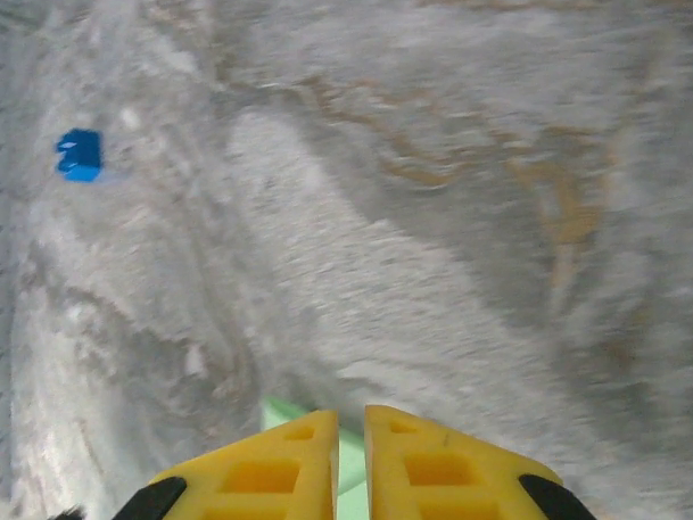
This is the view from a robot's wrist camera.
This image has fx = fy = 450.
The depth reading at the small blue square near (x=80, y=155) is 13.2 inches.
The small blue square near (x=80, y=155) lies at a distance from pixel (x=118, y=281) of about 4.1 inches.
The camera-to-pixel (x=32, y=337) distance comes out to 20.2 inches.
